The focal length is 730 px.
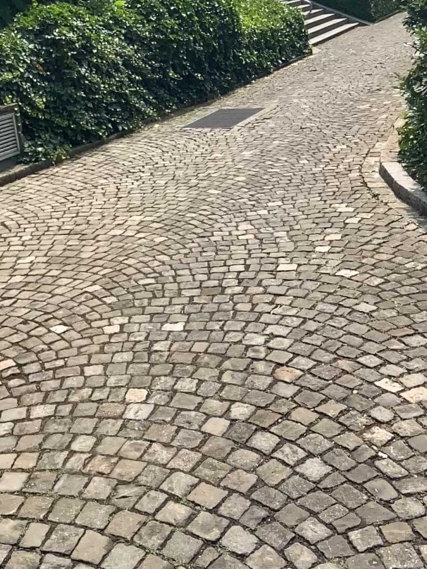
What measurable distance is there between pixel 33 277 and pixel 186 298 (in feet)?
3.43

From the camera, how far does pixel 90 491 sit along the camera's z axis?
89.8 inches

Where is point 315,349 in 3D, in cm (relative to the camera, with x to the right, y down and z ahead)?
(42, 26, 303)

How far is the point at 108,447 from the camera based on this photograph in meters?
2.49

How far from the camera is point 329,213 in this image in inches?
185

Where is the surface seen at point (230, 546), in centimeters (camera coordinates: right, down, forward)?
(4, 71, 203)

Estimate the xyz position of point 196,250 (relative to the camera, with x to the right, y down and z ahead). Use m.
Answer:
(-0.10, -0.20, 4.28)

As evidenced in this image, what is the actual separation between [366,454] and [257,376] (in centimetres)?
61

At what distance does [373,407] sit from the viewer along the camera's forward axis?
8.55 feet

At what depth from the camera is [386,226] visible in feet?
14.4

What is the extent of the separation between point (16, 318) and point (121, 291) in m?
0.56

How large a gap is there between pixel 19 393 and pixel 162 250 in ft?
5.53

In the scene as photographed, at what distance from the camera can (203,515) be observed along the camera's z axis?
215cm

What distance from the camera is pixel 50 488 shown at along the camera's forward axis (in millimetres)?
2313

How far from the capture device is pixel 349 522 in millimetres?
2085

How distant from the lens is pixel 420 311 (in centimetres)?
329
